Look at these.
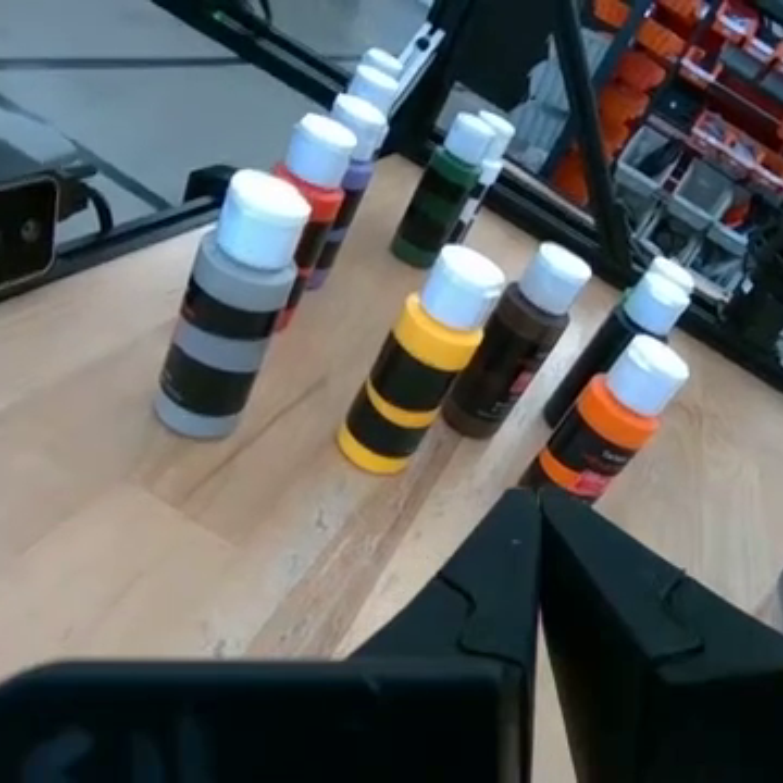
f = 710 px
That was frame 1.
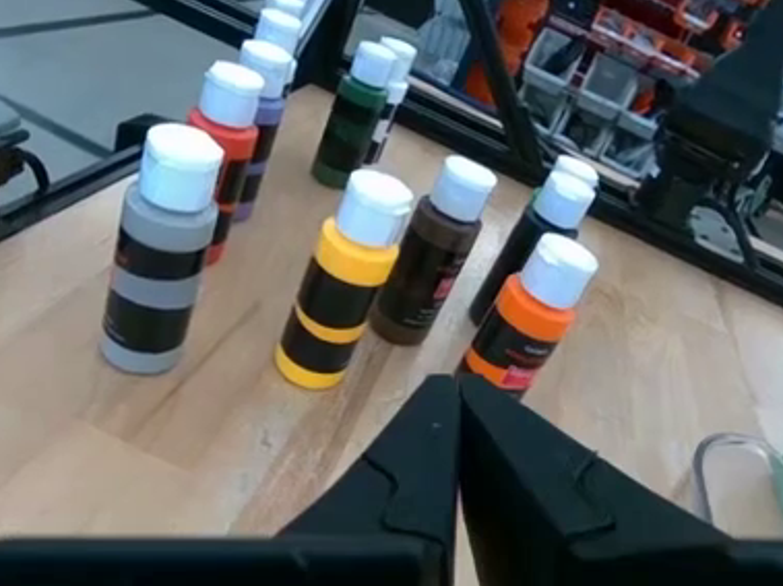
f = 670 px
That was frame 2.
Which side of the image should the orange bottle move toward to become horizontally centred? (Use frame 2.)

Right

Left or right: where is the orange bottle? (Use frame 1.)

Right

